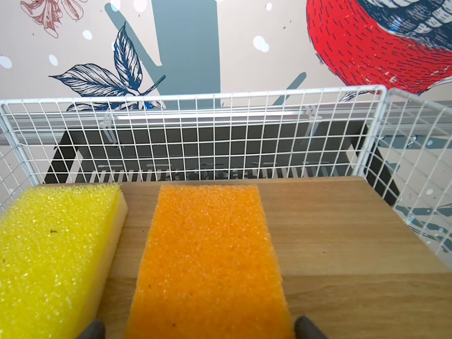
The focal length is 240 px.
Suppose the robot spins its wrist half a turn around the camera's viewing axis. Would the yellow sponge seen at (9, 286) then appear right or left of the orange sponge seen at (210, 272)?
right

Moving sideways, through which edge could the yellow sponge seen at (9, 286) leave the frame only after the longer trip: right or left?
right

